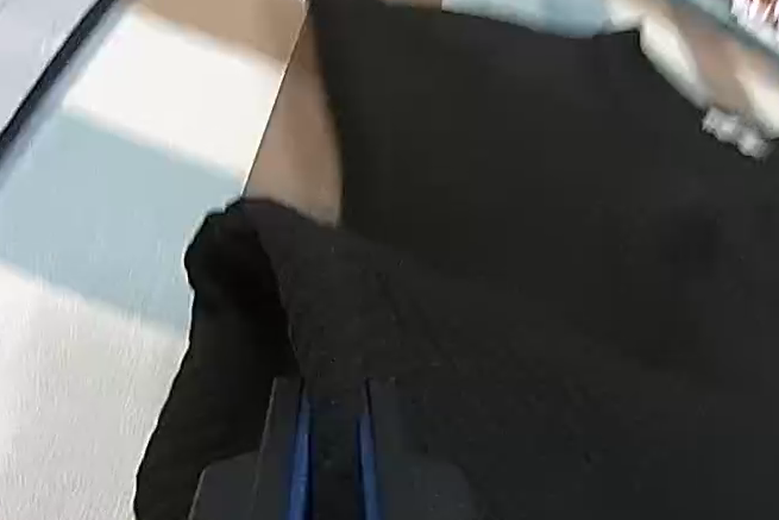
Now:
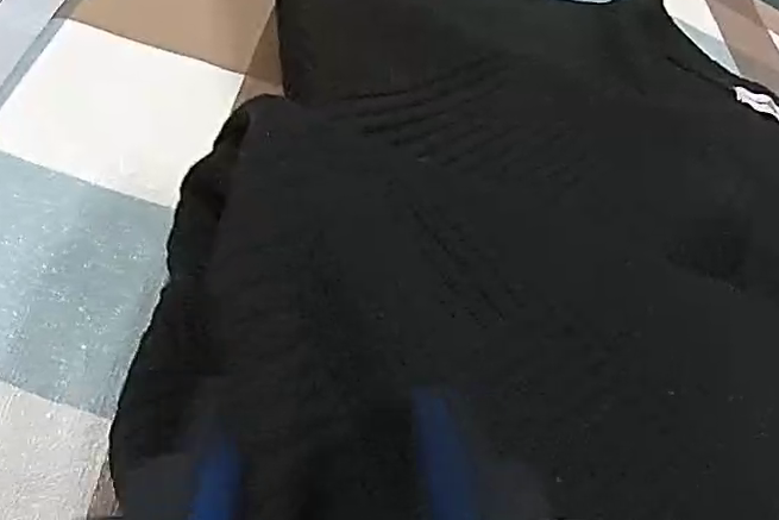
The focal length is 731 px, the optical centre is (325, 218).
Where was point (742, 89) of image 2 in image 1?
[708, 121]
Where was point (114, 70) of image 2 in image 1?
[174, 58]
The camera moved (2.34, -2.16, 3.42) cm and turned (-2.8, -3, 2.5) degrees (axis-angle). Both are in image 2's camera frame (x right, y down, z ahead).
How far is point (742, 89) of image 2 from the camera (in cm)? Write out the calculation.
Same point in image 1: (708, 121)
Lens distortion: too large to triangulate
Estimated depth ≈ 35.3 cm
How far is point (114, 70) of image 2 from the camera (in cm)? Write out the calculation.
Same point in image 1: (174, 58)
Lens distortion: too large to triangulate
Estimated depth ≈ 22.7 cm
